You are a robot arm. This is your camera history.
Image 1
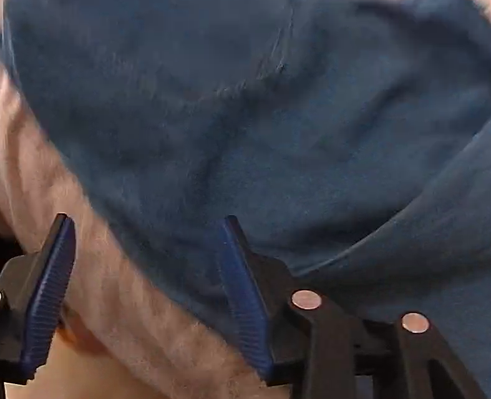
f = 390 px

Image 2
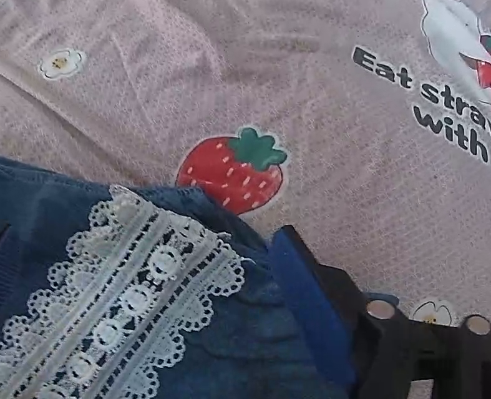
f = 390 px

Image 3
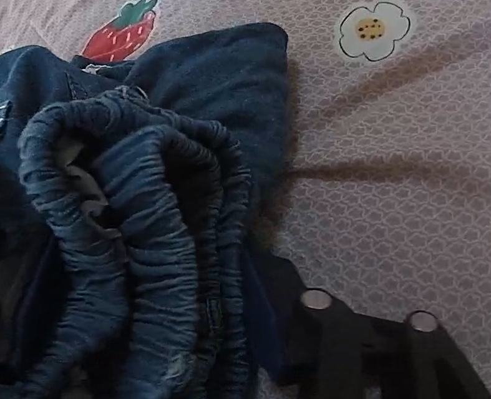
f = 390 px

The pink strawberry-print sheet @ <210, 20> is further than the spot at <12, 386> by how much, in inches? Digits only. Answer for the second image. 5.8
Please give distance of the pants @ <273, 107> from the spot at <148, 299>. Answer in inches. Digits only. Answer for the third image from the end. 4.0
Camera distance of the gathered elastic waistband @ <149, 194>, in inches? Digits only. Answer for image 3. 3.7
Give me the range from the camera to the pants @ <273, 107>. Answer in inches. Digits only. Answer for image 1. 6.6
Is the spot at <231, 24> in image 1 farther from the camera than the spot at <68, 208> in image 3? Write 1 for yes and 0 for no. 1
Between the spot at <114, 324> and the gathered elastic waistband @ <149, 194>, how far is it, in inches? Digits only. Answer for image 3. 1.4
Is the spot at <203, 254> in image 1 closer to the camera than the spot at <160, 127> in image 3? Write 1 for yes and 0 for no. 0
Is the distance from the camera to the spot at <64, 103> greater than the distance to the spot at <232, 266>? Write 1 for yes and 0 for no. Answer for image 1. 1
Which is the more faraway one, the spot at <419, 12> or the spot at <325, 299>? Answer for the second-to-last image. spot at <419, 12>
